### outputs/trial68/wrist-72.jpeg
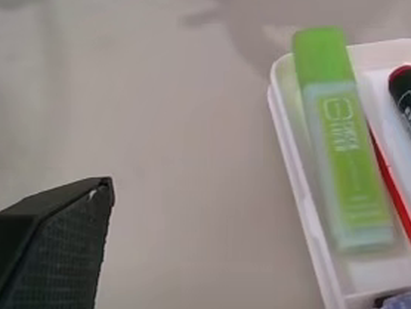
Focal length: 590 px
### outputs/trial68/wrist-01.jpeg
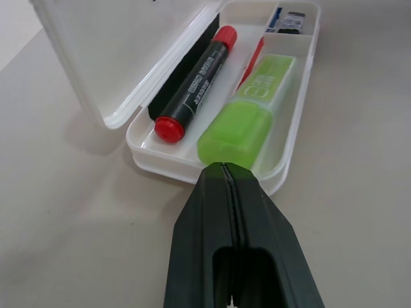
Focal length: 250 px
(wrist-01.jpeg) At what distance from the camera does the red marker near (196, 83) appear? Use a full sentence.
The depth of the red marker near (196, 83) is 159 mm.
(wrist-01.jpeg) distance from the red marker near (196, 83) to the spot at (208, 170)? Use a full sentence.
The straight-line distance between the red marker near (196, 83) and the spot at (208, 170) is 81 mm.
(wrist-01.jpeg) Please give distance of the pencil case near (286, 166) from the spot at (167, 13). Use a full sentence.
The vector from the pencil case near (286, 166) to the spot at (167, 13) has a length of 123 mm.
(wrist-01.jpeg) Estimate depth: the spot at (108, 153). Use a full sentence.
Along the camera's viewing axis, the spot at (108, 153) is 161 mm out.
